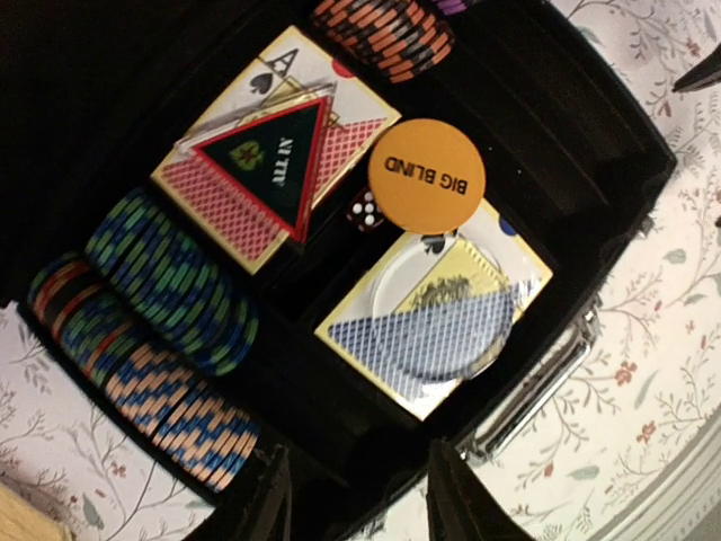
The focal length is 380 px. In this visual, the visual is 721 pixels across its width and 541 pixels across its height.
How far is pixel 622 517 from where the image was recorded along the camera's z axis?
20.8 centimetres

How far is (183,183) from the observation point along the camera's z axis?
0.486ft

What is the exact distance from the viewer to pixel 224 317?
5.72 inches

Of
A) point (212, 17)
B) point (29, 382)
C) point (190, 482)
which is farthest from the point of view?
point (29, 382)

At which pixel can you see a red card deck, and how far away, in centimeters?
(242, 207), 15.0 centimeters

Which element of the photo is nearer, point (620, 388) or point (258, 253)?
point (258, 253)

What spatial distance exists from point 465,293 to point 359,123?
0.083 m

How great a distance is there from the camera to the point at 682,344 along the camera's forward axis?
198 millimetres

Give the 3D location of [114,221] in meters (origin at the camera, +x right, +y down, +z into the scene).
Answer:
(-0.096, -0.017, 0.131)

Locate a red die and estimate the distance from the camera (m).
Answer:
(363, 210), 0.158 m

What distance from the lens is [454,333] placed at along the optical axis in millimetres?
159

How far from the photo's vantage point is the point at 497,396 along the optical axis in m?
0.150

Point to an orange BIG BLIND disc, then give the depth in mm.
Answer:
(427, 176), 150 mm

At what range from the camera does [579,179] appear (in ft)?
0.530

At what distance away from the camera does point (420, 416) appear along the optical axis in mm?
163

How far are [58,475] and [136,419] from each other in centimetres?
14.3

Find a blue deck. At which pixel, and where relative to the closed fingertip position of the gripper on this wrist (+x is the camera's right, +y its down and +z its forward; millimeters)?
(434, 339), offset (32, -20, 65)

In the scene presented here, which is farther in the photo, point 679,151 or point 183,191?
point 679,151

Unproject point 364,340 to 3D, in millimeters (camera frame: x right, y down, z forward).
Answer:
(3, 32, 158)

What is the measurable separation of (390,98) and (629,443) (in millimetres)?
266

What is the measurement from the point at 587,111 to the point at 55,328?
28.0 centimetres
